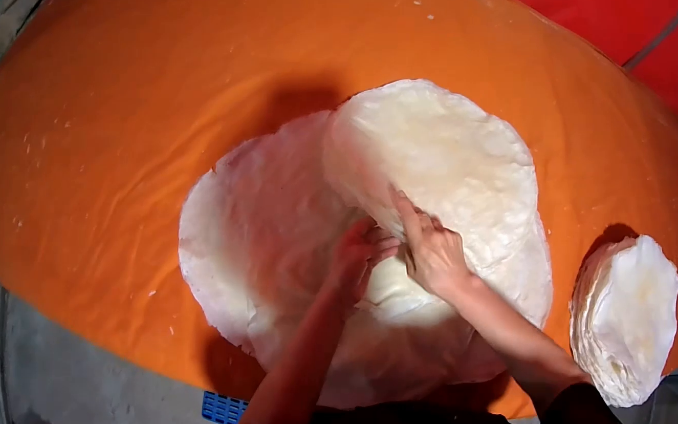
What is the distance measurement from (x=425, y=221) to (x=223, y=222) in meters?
0.298

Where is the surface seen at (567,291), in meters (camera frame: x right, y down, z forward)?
(0.467, 0.168, 0.510)

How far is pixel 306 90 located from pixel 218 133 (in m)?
0.188

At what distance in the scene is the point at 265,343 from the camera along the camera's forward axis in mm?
411

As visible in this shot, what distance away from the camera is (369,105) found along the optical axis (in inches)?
20.98

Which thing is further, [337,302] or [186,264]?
[186,264]

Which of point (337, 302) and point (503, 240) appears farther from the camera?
point (503, 240)

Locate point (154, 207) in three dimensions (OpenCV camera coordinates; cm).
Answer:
(-31.5, -0.8, 47.0)

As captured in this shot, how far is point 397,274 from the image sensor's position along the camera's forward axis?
0.471 metres

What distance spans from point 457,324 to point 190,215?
447mm

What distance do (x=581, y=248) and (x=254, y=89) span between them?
78.1 centimetres

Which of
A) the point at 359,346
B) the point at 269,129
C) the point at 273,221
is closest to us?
the point at 359,346

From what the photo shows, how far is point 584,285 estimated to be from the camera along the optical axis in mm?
501

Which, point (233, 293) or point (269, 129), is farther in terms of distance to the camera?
point (269, 129)

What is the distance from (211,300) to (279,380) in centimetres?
18.6

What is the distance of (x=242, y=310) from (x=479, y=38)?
33.29 inches

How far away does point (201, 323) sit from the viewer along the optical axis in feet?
1.357

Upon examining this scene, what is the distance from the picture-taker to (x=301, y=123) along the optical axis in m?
0.545

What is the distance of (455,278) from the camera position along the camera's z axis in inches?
14.21

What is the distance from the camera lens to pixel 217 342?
0.408 metres

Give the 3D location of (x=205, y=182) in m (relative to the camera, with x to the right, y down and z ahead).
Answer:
(-0.222, -0.048, 0.485)

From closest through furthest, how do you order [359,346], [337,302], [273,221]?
[337,302]
[359,346]
[273,221]

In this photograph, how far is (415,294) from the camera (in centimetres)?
45.5
